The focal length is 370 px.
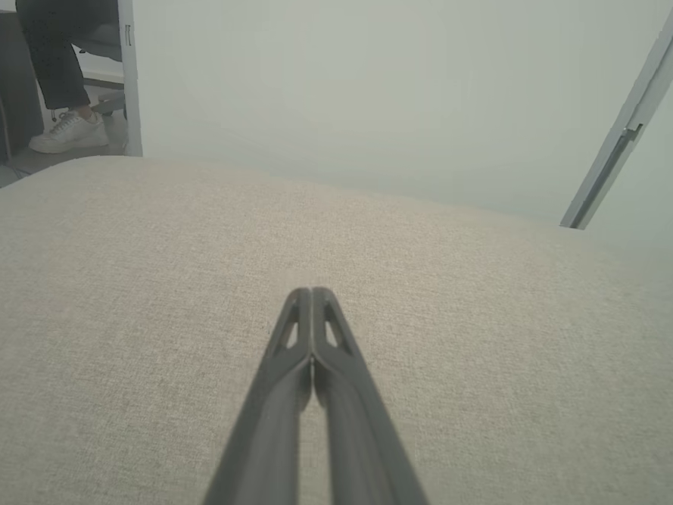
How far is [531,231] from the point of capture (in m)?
0.48

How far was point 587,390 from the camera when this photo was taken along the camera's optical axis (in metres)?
0.25

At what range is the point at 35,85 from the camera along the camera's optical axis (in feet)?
4.46

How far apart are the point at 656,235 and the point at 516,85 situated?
0.51 metres

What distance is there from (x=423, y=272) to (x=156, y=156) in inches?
25.96

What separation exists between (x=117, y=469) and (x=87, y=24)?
1812 millimetres

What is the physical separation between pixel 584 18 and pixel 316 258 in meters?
0.70

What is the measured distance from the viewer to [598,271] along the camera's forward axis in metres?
0.40

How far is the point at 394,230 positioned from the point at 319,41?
451mm

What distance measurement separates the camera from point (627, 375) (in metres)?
0.27

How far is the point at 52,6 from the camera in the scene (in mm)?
1308

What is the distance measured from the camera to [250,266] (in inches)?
11.72

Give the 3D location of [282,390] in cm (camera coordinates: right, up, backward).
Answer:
(-1.1, -2.7, -7.1)

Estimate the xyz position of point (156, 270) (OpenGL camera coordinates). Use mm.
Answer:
(-136, -14, -273)

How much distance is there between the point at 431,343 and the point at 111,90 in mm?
2145

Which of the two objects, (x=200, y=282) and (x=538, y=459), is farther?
(x=200, y=282)

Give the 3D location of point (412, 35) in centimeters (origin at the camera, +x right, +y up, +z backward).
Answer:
(13.4, 38.1, -67.2)

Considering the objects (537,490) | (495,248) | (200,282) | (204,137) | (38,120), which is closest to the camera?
(537,490)

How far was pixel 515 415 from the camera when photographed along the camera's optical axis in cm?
22.3

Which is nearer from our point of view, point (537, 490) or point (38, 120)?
point (537, 490)

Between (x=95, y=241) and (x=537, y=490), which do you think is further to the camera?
(x=95, y=241)

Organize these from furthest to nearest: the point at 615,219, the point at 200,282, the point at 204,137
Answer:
the point at 615,219
the point at 204,137
the point at 200,282

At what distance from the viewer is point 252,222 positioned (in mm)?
363
